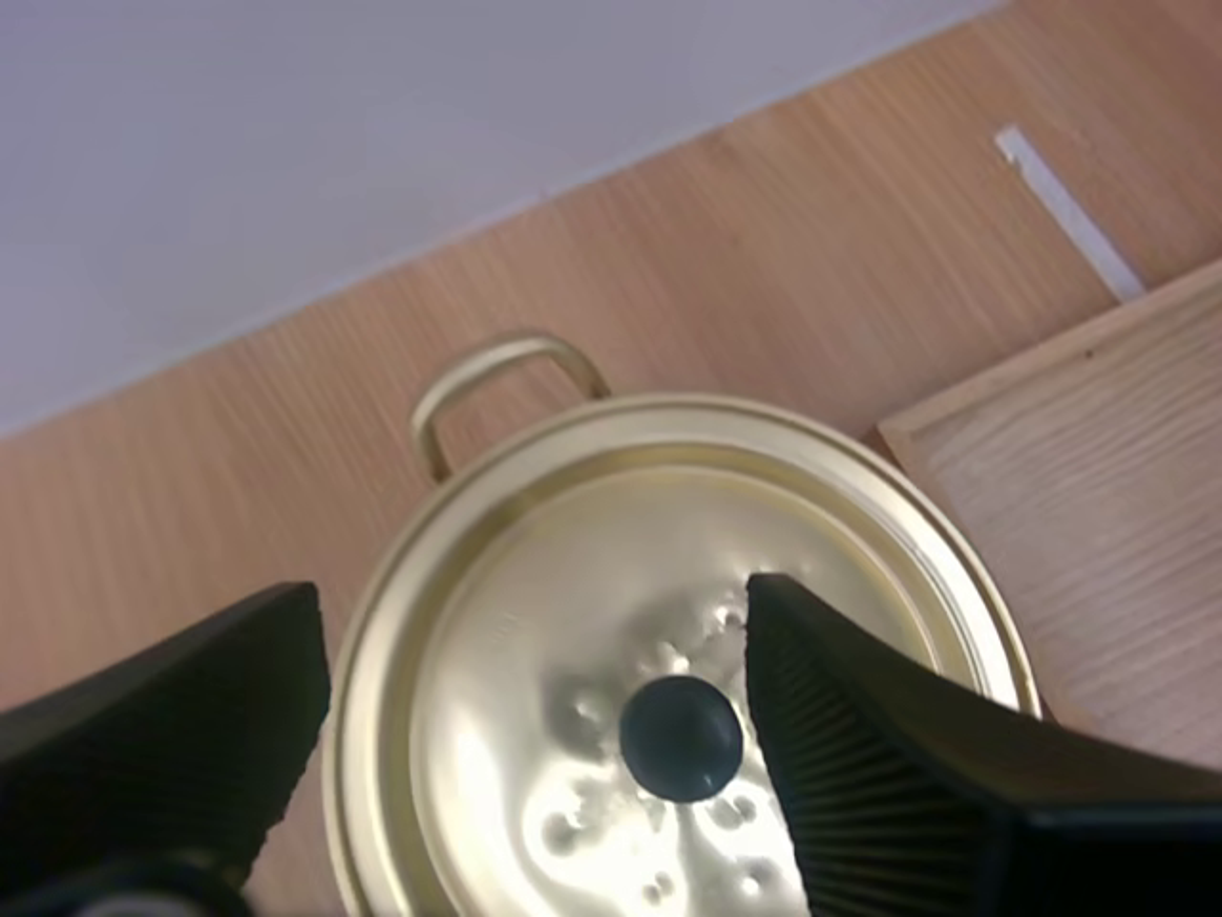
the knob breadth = 0.026 m
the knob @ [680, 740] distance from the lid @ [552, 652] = 0.047 m
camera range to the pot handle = 0.190 m
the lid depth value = 0.189 m
